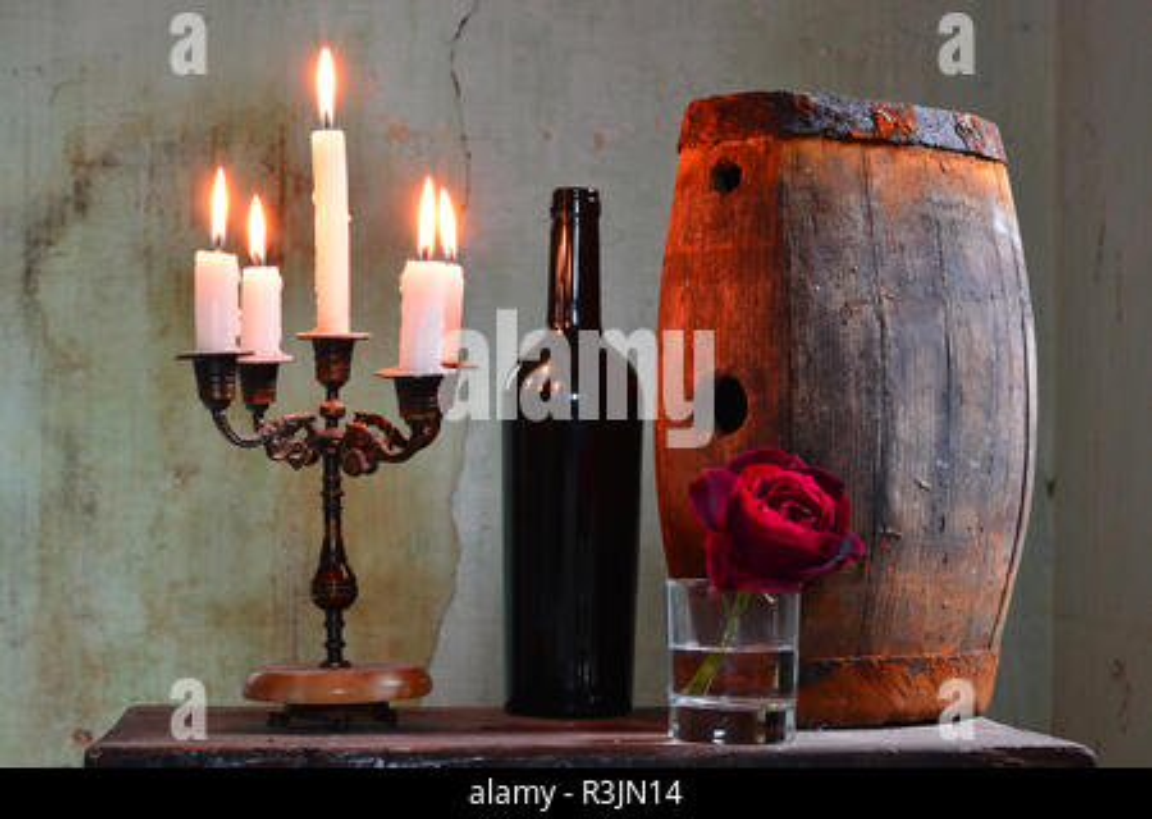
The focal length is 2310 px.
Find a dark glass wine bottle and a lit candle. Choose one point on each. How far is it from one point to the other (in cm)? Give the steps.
Dark glass wine bottle: at (572, 495), depth ~ 134.2 cm
Lit candle: at (328, 208), depth ~ 133.8 cm
Difference across the image ~ 21.8 cm
Depth difference = 134.2 - 133.8 = 0.4 cm
Distance = sqrt(difference across the image**2 + depth difference**2) = sqrt(21.8**2 + 0.4**2) = 21.8 cm
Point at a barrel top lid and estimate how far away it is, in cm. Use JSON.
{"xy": [838, 121], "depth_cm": 129.3}
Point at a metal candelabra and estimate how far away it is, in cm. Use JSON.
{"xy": [334, 456], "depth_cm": 134.2}
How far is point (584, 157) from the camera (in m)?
1.577
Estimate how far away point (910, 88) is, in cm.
159.7
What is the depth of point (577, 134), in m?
1.576
